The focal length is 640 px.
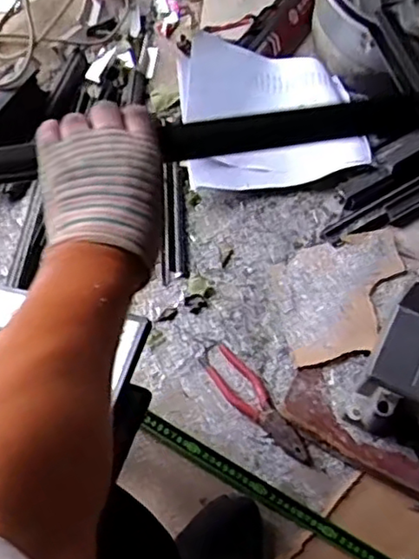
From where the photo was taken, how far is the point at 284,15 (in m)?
1.129

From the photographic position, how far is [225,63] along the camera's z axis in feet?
3.319

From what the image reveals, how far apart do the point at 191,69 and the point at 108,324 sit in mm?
701

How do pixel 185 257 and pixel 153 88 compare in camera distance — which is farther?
pixel 153 88

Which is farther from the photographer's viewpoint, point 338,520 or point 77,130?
point 338,520

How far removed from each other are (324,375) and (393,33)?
0.461 m

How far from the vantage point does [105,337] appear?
1.269 ft

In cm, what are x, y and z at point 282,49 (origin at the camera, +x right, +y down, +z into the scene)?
(12.2, -38.4, 113.0)

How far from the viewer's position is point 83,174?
463 mm

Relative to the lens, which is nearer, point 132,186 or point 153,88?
point 132,186

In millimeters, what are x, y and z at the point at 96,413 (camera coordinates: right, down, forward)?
(-61, 72, 341)

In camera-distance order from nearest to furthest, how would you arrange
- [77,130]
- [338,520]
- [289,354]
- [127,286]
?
[127,286], [77,130], [338,520], [289,354]

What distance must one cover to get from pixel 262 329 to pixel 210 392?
119 mm

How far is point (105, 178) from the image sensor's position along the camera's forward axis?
461 mm

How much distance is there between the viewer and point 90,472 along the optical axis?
0.320 m

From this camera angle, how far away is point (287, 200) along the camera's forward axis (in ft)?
3.325

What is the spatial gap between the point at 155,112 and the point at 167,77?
6.4cm

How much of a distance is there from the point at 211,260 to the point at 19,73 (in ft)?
1.339

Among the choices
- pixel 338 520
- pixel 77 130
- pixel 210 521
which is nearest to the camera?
pixel 77 130

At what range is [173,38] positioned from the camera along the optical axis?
1144 mm

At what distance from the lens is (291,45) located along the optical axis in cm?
115.6

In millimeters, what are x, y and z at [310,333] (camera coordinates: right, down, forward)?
(137, 74, 881)

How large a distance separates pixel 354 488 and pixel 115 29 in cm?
83.0
